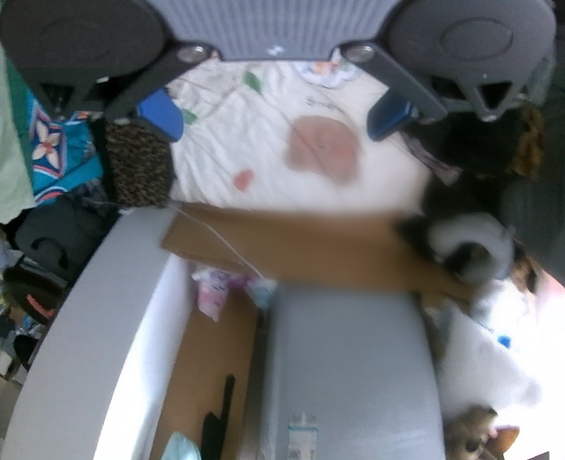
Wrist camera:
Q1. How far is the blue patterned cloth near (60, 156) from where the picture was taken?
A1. 0.607m

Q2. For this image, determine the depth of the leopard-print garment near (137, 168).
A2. 0.739m

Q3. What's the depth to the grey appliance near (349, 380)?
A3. 0.630m

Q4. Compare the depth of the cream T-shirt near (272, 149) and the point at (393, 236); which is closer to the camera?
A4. the cream T-shirt near (272, 149)

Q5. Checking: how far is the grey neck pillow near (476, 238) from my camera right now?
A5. 0.677m

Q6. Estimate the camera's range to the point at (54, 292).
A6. 0.690m

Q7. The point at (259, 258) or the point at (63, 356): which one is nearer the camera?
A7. the point at (63, 356)

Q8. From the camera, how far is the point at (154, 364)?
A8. 0.669m

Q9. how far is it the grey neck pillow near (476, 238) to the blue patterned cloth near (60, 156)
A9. 1.194m

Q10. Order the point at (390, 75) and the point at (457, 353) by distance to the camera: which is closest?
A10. the point at (390, 75)

